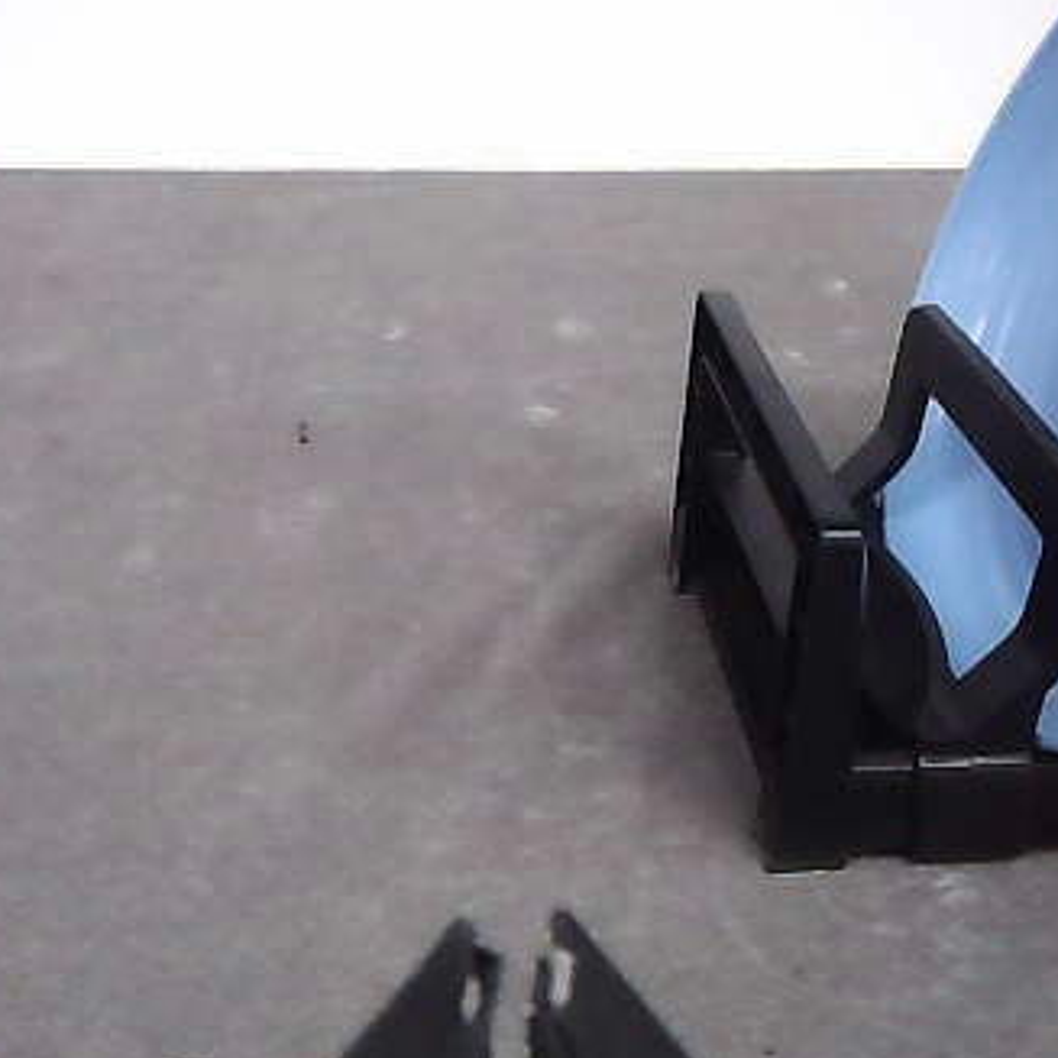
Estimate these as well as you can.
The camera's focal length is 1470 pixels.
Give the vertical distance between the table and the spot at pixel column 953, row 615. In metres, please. 0.024 meters
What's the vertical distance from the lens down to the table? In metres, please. 0.206 meters
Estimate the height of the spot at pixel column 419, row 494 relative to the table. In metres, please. 0.000 meters
